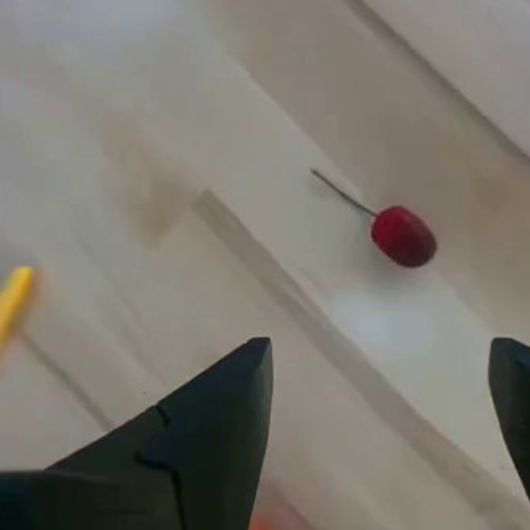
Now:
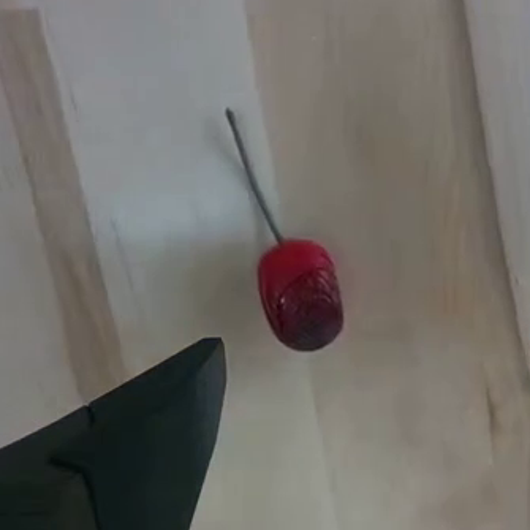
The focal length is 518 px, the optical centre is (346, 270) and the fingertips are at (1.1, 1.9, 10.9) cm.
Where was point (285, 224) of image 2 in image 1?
[372, 203]
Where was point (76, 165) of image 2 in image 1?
[261, 244]
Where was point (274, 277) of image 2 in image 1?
[381, 235]
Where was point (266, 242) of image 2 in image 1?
[370, 221]
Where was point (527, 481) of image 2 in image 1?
out of view
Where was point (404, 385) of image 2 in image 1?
[503, 254]
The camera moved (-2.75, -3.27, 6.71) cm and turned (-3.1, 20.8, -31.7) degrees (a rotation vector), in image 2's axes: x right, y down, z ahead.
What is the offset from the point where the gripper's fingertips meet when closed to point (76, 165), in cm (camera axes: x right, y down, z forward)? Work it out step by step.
Match in image 1: (261, 244)
Lens distortion: small
With the camera's turn undone = (261, 244) rotated by (3.1, -20.8, 31.7) degrees = (95, 110)
Disparity in y = 110 − 165 = -55 px
Pixels from centre = 110 − 270 = -160 px
Depth = (focal length × move down − pixels from centre × move ahead) ÷ disparity = (518 × (-3.27) − (-160) × 6.71) ÷ (-55) = (-1693.86 − (-1073.6)) ÷ (-55) = -620.26 ÷ (-55) = 11.3 cm
Right of the camera = (x − centre x) × depth ÷ focal length = (76 − 346) × 11.3 ÷ 518 = -5.9 cm
Down from the camera = (y − centre y) × depth ÷ focal length = (165 − 270) × 11.3 ÷ 518 = -2.3 cm
Offset = (right, down, depth) − fingertips = (-5.9, -2.3, 11.3) − (1.1, 1.9, 10.9) = (-7.0, -4.2, 0.4) cm
Would closing now pinch that exact spot? no
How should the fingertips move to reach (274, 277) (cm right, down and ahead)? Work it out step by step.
Match in image 1: (381, 235)
Lens distortion: small
With the camera's turn undone = (381, 235) rotated by (3.1, -20.8, 31.7) degrees = (220, 178)
Disparity in y = 178 − 277 = -99 px
Pixels from centre = 178 − 270 = -92 px
Depth = (focal length × move down − pixels from centre × move ahead) ÷ disparity = (518 × (-3.27) − (-92) × 6.71) ÷ (-99) = (-1693.86 − (-617.32)) ÷ (-99) = -1076.54 ÷ (-99) = 10.9 cm
Right of the camera = (x − centre x) × depth ÷ focal length = (274 − 346) × 10.9 ÷ 518 = -1.5 cm
Down from the camera = (y − centre y) × depth ÷ focal length = (277 − 270) × 10.9 ÷ 518 = 0.1 cm
Offset = (right, down, depth) − fingertips = (-1.5, 0.1, 10.9) − (1.1, 1.9, 10.9) = (-2.6, -1.8, 0.0) cm
Would closing now pinch that exact spot? maybe
